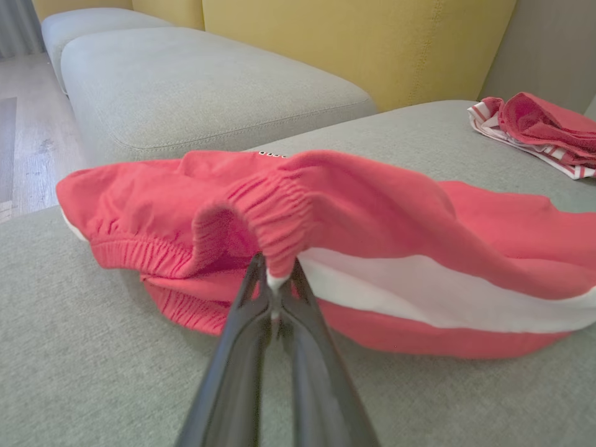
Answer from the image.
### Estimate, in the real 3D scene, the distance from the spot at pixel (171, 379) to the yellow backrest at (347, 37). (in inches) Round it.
Approximately 32 inches.

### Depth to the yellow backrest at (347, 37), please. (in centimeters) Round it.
Approximately 75 centimeters.

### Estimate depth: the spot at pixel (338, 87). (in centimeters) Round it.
Approximately 66 centimeters.

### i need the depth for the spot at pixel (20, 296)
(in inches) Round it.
Approximately 7 inches.

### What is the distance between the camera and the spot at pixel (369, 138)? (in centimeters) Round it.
Approximately 38 centimeters.

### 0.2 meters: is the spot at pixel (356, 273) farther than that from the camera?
No.

